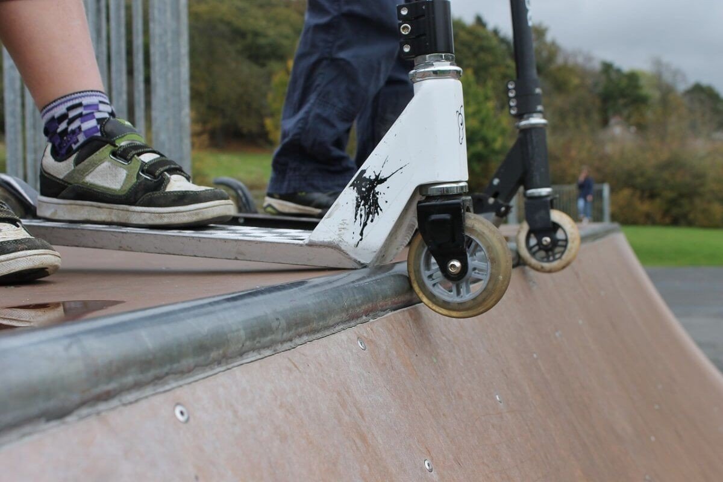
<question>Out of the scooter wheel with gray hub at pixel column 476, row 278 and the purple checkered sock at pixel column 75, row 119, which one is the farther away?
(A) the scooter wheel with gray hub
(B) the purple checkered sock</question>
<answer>(B) the purple checkered sock</answer>
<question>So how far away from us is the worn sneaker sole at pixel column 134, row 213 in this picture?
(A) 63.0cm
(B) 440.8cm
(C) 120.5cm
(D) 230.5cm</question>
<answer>(C) 120.5cm</answer>
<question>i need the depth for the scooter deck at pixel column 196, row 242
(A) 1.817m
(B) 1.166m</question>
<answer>(B) 1.166m</answer>
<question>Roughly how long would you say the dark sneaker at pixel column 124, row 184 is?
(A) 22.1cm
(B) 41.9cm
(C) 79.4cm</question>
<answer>(A) 22.1cm</answer>
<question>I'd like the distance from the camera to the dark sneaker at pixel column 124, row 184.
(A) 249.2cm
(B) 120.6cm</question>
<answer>(B) 120.6cm</answer>
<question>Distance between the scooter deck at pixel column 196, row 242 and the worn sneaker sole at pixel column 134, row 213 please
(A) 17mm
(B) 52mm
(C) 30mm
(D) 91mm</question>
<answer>(D) 91mm</answer>
